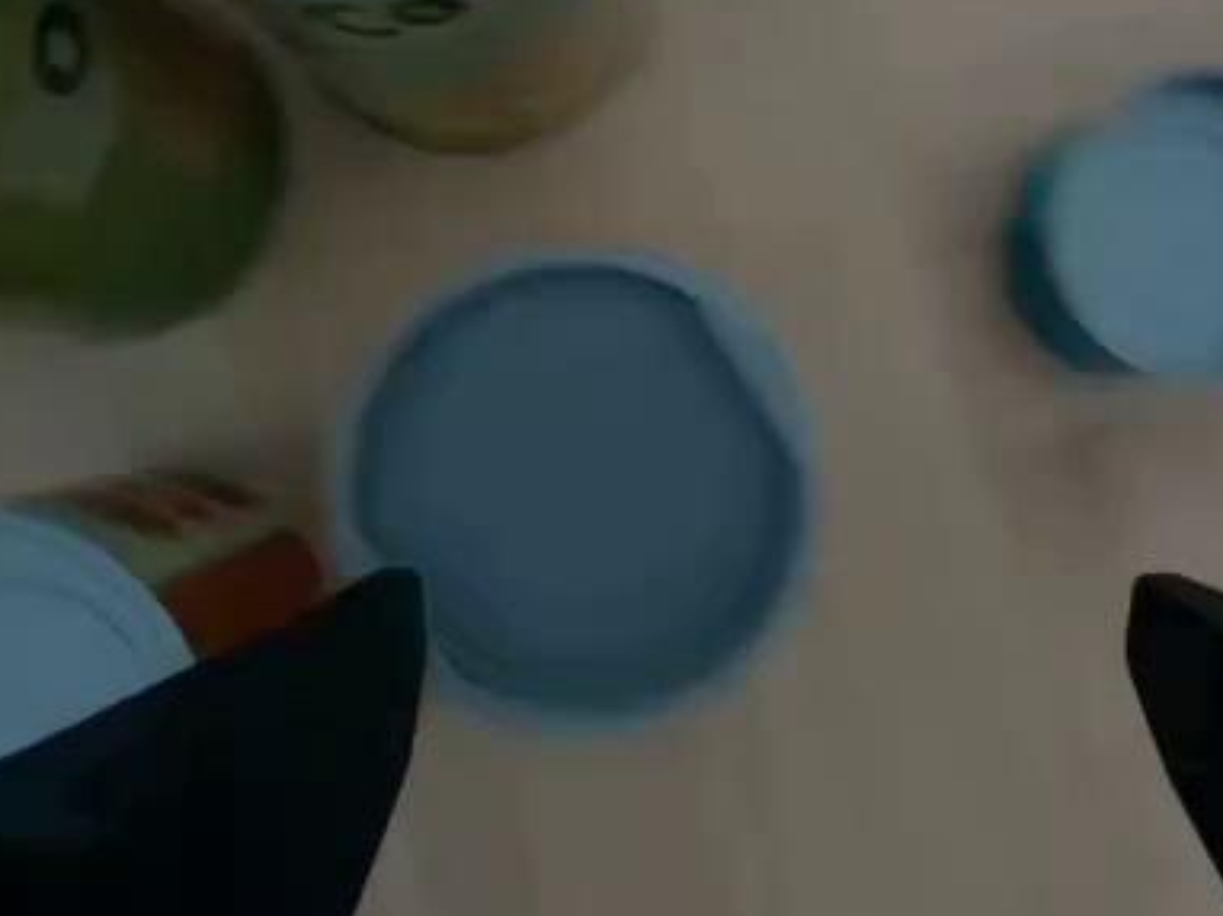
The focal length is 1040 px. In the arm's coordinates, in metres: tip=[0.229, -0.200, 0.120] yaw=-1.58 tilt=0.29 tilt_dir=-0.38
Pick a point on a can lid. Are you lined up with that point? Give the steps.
Can lid: at (584, 485)
Where the gripper would land: (745, 560)
Gap right in the picture ≈ -0.022 m
Gap up in the picture ≈ 0.011 m
Picture right, in the arm's axes = (cos(yaw), sin(yaw)) = (cos(-1.58), sin(-1.58)) = (-0.009, -1.000)
Picture up, in the arm's axes = (-sin(yaw), cos(yaw)) = (1.000, -0.009)
Move = gap right * picture right + gap up * picture up = -0.022 * (-0.009, -1.000) + 0.011 * (1.000, -0.009) = (0.011, 0.022) m
New position = tip + move = (0.229, -0.200) + (0.011, 0.022) = (0.240, -0.178) m
Distance to move = sqrt(0.011^2 + 0.022^2) = 0.025 m
Lined up (within 0.02 m)? 0.025 >= 0.02, so no
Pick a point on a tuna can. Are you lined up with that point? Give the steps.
Tuna can: at (1176, 222)
Where the gripper would land: (745, 560)
Gap right in the picture ≈ 0.099 m
Gap up in the picture ≈ 0.057 m
Picture right, in the arm's axes = (cos(yaw), sin(yaw)) = (cos(-1.58), sin(-1.58)) = (-0.009, -1.000)
Picture up, in the arm's axes = (-sin(yaw), cos(yaw)) = (1.000, -0.009)
Move = gap right * picture right + gap up * picture up = 0.099 * (-0.009, -1.000) + 0.057 * (1.000, -0.009) = (0.056, -0.100) m
New position = tip + move = (0.229, -0.200) + (0.056, -0.100) = (0.285, -0.300) m
Distance to move = sqrt(0.056^2 + (-0.100)^2) = 0.115 m
Lined up (within 0.02 m)? 0.115 >= 0.02, so no
